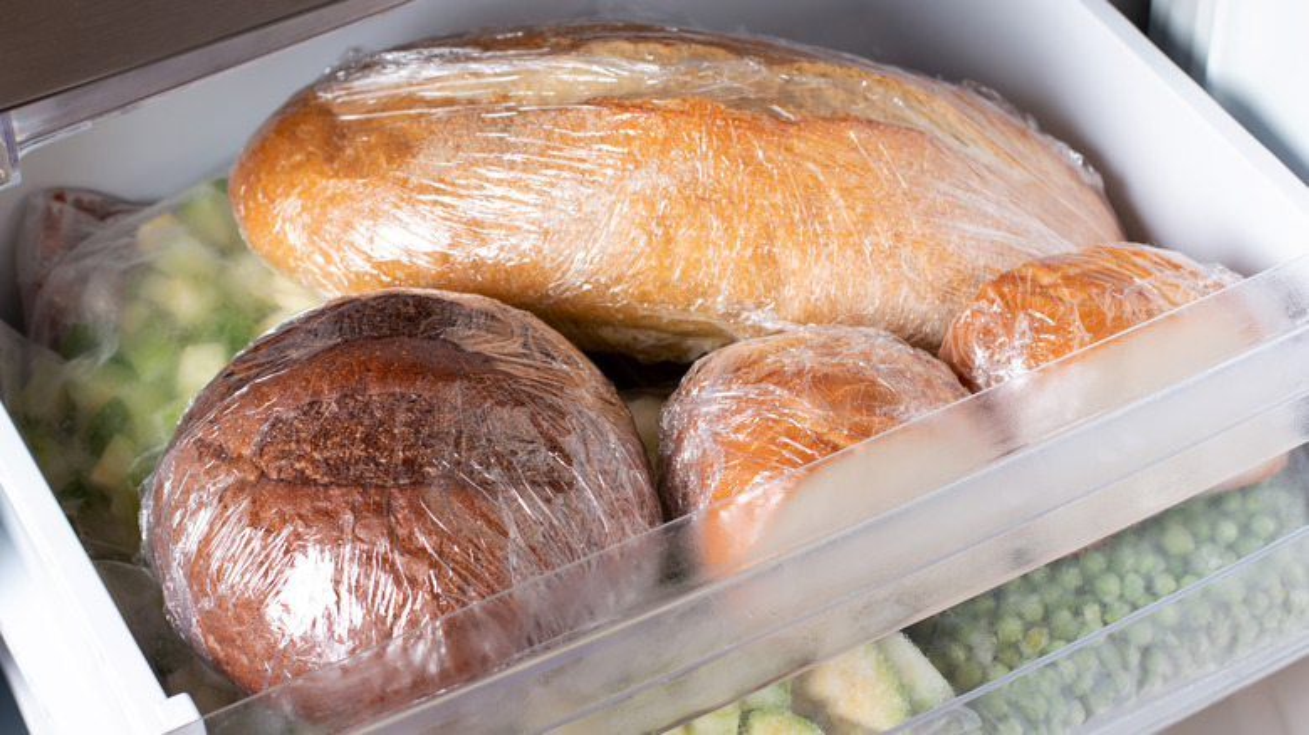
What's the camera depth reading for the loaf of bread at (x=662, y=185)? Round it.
roughly 62 centimeters
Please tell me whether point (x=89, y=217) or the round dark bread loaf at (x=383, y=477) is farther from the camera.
point (x=89, y=217)
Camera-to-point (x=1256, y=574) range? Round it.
roughly 58 centimeters
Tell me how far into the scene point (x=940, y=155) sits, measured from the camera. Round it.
roughly 63 centimeters
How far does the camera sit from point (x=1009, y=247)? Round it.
roughly 63 centimeters
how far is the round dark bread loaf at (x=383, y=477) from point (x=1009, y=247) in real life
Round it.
roughly 24 centimeters
